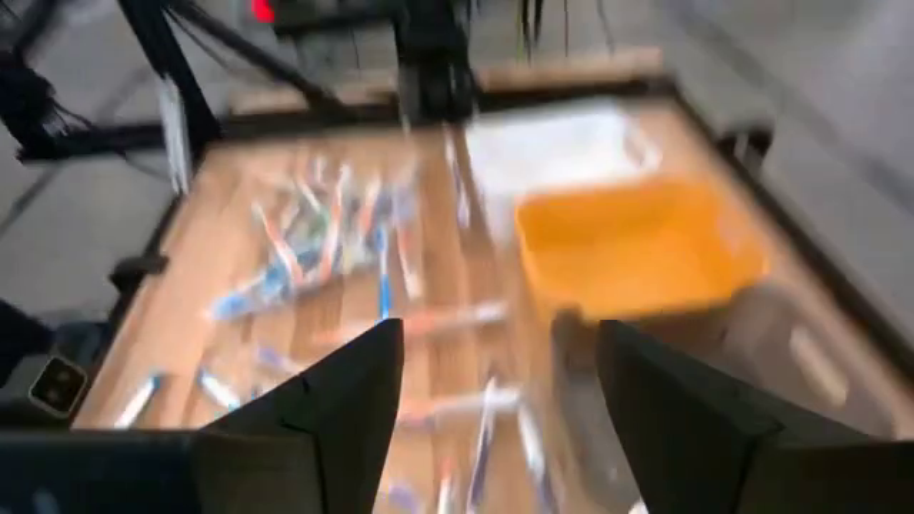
offset fingertips→the toothbrush located at column 150, row 386, gripper frame, all three axes
Report lengths in cm. No need to be exact. 29 cm left, 20 cm down, 26 cm forward.
